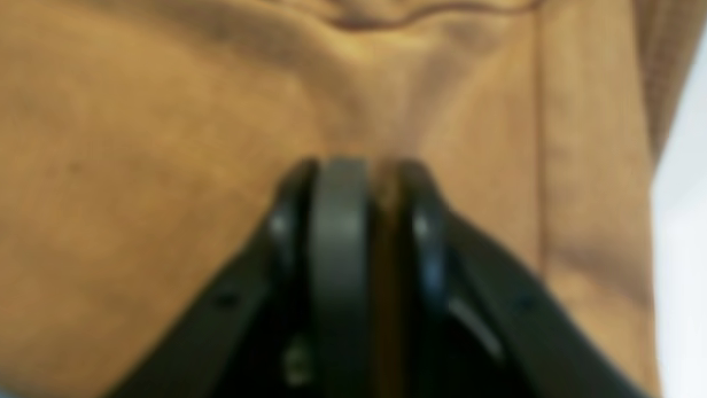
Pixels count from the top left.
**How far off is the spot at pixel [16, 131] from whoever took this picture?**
~0.13 meters

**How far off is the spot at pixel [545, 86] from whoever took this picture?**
~0.12 meters

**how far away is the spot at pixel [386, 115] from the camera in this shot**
~0.12 meters

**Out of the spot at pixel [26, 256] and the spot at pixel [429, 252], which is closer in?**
The spot at pixel [429, 252]

